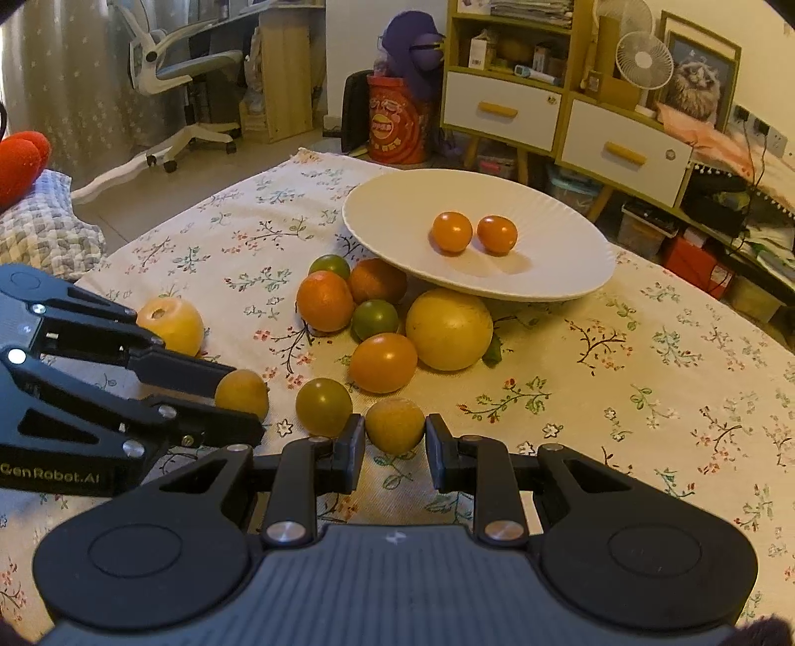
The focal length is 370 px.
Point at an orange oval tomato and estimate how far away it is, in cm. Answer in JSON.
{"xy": [383, 363], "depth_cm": 18.9}
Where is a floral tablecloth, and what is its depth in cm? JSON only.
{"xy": [645, 373], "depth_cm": 20.7}
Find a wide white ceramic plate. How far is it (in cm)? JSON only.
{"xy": [388, 219], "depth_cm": 28.4}
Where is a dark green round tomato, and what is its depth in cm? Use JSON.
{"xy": [323, 406], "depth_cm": 16.7}
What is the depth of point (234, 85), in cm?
142.9
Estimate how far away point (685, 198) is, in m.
0.718
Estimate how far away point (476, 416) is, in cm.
19.2
